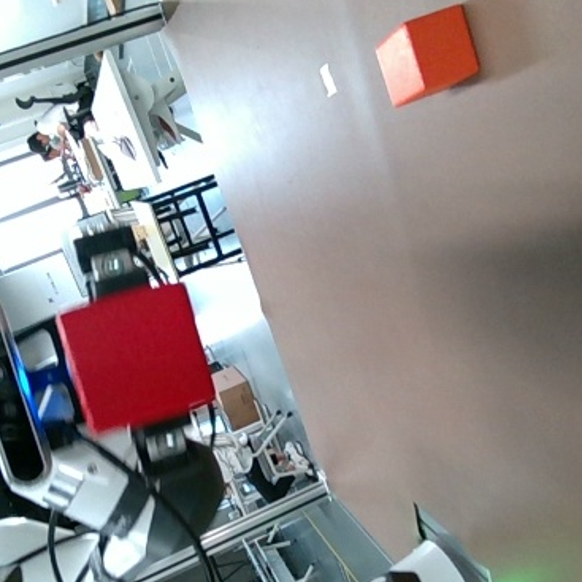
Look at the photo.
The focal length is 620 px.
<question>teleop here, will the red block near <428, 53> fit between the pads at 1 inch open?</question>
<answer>No.</answer>
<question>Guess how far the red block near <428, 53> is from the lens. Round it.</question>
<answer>17 inches.</answer>
